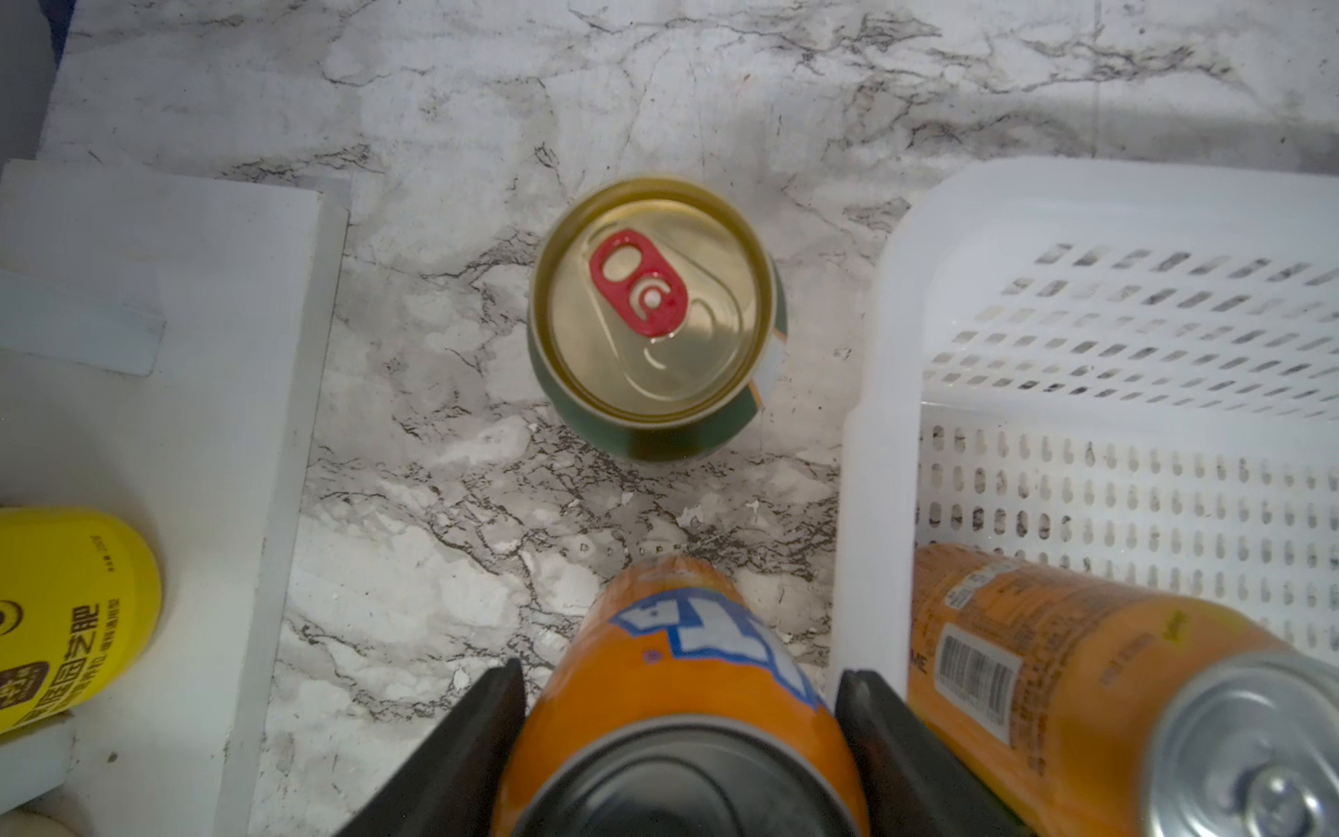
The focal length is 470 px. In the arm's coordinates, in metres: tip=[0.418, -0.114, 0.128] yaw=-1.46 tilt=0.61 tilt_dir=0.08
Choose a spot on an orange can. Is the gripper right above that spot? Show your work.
Orange can: at (681, 725)
Spot straight below the gripper: (676, 692)
Offset right in the picture ≈ 0.000 m
Offset up in the picture ≈ 0.007 m (measured in the arm's xy plane; from this camera angle, the point appears below the landing spot)
Picture right, in the arm's axes = (cos(yaw), sin(yaw)) = (cos(-1.46), sin(-1.46)) = (0.111, -0.994)
Picture up, in the arm's axes = (-sin(yaw), cos(yaw)) = (0.994, 0.111)
Move = offset right × picture right + offset up × picture up = 0.000 × (0.111, -0.994) + 0.007 × (0.994, 0.111) = (0.007, 0.001) m
Target = tip + move = (0.418, -0.114) + (0.007, 0.001) = (0.425, -0.113) m
Distance to move = √(0.007² + 0.001²) = 0.007 m
Lined up (within 0.02 m)? 0.007 < 0.02, so yes
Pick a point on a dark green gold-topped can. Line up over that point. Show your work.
Dark green gold-topped can: at (657, 303)
Spot straight below the gripper: (676, 692)
Offset right in the picture ≈ -0.004 m
Offset up in the picture ≈ 0.076 m
Picture right, in the arm's axes = (cos(yaw), sin(yaw)) = (cos(-1.46), sin(-1.46)) = (0.111, -0.994)
Picture up, in the arm's axes = (-sin(yaw), cos(yaw)) = (0.994, 0.111)
Move = offset right × picture right + offset up × picture up = -0.004 × (0.111, -0.994) + 0.076 × (0.994, 0.111) = (0.075, 0.012) m
Target = tip + move = (0.418, -0.114) + (0.075, 0.012) = (0.493, -0.102) m
Distance to move = √(0.075² + 0.012²) = 0.076 m
Lined up to begin with (within 0.02 m)? 0.076 ≥ 0.02, so no
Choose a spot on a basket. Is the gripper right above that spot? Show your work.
Basket: at (1104, 315)
Spot straight below the gripper: (676, 692)
Offset right in the picture ≈ 0.136 m
Offset up in the picture ≈ 0.089 m
Picture right, in the arm's axes = (cos(yaw), sin(yaw)) = (cos(-1.46), sin(-1.46)) = (0.111, -0.994)
Picture up, in the arm's axes = (-sin(yaw), cos(yaw)) = (0.994, 0.111)
Move = offset right × picture right + offset up × picture up = 0.136 × (0.111, -0.994) + 0.089 × (0.994, 0.111) = (0.104, -0.125) m
Target = tip + move = (0.418, -0.114) + (0.104, -0.125) = (0.522, -0.239) m
Distance to move = √(0.104² + (-0.125)²) = 0.163 m
Lined up (within 0.02 m)? 0.163 ≥ 0.02, so no
